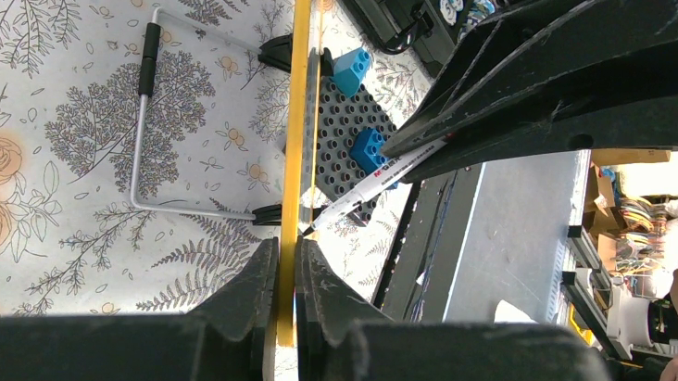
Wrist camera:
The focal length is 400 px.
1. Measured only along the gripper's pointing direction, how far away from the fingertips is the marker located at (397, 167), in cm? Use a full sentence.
The fingertips would come level with the marker located at (397, 167) after a forward move of 5.4 cm.
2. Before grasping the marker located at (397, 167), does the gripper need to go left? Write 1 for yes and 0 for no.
0
